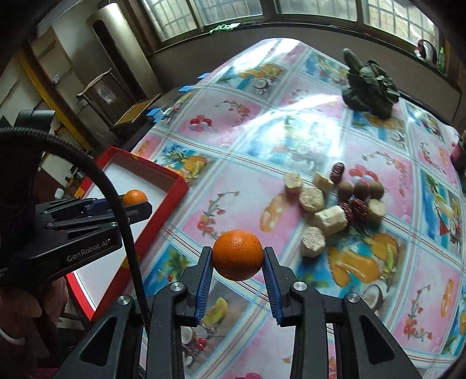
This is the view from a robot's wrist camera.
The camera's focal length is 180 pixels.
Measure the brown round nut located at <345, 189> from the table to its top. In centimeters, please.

2.0 centimetres

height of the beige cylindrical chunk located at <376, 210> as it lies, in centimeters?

1.6 centimetres

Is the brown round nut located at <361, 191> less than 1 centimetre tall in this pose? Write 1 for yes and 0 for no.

0

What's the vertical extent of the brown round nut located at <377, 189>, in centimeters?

2.1 centimetres

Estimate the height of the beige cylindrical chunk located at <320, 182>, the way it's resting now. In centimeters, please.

2.5 centimetres

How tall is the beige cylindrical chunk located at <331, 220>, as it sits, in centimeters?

2.6 centimetres

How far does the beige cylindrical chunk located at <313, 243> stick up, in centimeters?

1.8 centimetres

